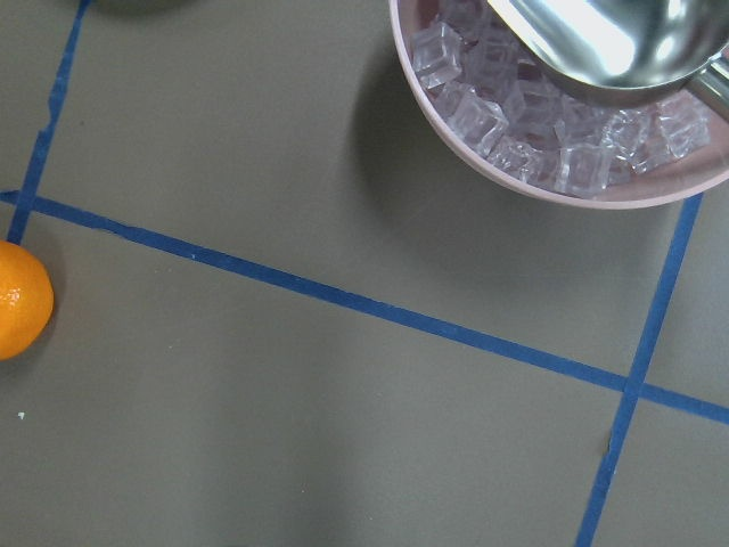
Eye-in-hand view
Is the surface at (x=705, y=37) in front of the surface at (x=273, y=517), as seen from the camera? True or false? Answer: True.
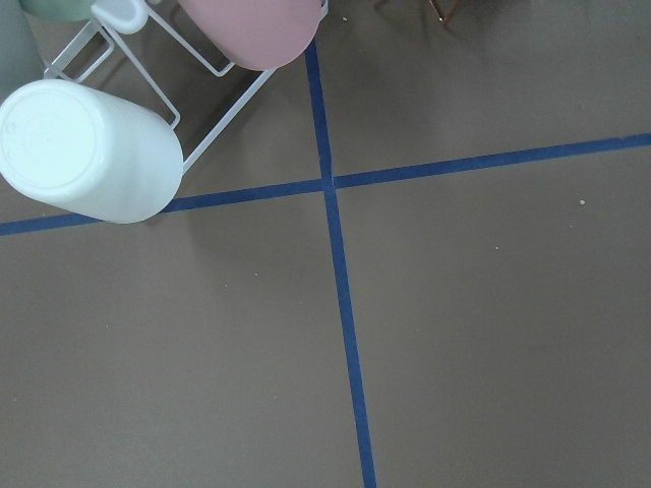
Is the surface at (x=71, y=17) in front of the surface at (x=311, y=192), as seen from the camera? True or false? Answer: True.
